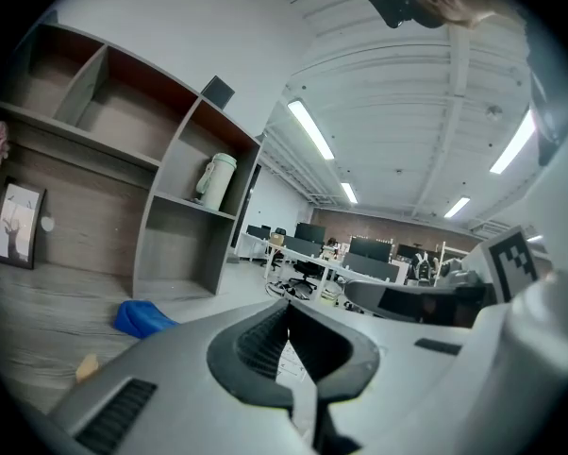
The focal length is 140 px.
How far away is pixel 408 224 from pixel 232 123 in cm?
541.5

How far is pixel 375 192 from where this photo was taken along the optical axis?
3571 millimetres

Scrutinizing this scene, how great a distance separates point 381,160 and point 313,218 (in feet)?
11.877

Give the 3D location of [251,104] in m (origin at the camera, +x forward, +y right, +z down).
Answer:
(0.514, -0.146, -0.551)

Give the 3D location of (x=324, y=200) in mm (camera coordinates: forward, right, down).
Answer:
(5243, 1518, -1026)

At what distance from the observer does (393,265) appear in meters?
1.628

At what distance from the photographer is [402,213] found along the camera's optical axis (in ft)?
12.835

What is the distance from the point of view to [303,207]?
5358mm

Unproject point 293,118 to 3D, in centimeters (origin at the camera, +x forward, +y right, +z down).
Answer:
(201.6, 15.9, -179.6)

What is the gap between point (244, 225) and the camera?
146.00 inches

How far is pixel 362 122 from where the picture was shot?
168.7 centimetres

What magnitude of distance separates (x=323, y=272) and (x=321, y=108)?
306.7 centimetres

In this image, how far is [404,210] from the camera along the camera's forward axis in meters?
3.714

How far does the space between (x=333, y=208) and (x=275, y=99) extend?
16.601ft

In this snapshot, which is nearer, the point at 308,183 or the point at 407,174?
the point at 407,174

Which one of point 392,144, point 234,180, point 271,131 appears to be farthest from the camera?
point 271,131

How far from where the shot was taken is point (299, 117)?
1532mm

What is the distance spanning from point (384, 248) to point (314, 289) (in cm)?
183.1

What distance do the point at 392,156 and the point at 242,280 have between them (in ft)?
11.747

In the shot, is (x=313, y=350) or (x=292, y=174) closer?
(x=313, y=350)

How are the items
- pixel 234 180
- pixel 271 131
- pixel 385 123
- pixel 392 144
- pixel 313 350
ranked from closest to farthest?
pixel 313 350 < pixel 234 180 < pixel 385 123 < pixel 392 144 < pixel 271 131

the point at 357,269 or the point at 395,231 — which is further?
the point at 395,231

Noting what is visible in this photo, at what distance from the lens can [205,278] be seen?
47.5cm
